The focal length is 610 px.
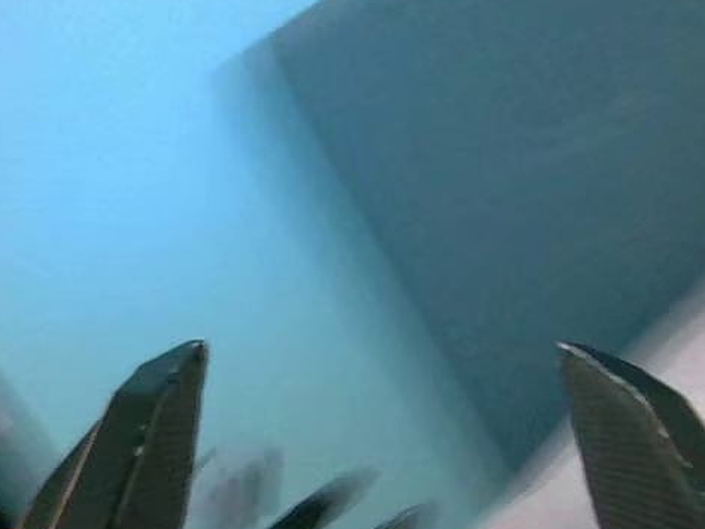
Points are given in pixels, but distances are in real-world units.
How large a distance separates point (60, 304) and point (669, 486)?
0.645 meters

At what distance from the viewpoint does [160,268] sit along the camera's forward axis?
0.633 metres

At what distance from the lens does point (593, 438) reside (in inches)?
3.94

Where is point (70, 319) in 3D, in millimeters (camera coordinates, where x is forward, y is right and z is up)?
(621, -295, -58)

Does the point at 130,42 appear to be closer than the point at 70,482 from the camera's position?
No

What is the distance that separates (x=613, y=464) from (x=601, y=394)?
0.011m

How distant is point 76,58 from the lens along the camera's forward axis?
62.5 centimetres

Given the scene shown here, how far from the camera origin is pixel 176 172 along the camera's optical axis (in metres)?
0.637

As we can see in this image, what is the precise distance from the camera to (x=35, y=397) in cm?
61.6

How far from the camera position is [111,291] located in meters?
0.626

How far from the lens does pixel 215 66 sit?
0.644 meters

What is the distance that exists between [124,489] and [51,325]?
62.1cm

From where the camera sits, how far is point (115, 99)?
2.067ft

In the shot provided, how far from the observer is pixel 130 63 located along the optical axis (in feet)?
2.076

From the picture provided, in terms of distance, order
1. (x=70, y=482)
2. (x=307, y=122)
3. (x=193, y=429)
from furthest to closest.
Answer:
(x=307, y=122) > (x=193, y=429) > (x=70, y=482)

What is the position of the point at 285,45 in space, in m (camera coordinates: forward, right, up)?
(0.575, -0.064, 0.207)

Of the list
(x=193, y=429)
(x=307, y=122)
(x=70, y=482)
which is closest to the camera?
(x=70, y=482)

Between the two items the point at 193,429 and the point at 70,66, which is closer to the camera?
the point at 193,429

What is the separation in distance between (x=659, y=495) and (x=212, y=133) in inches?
24.33

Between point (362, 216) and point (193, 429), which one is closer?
point (193, 429)

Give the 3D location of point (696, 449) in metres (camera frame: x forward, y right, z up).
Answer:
(0.078, 0.045, -0.024)

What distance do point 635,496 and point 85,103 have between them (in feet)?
2.162

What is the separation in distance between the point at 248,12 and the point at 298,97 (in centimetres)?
15.2
